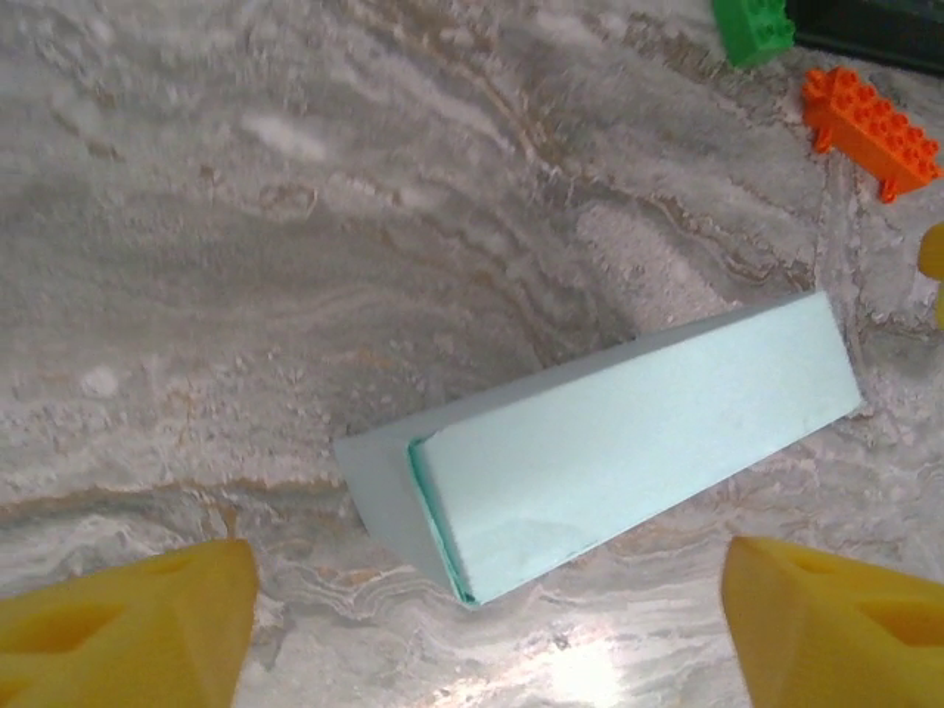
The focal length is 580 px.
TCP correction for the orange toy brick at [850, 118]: right 0.22 meters and up 0.05 meters
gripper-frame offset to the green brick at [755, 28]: right 0.15 meters, up 0.10 meters and forward 0.30 meters
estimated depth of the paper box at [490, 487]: 0.14 meters
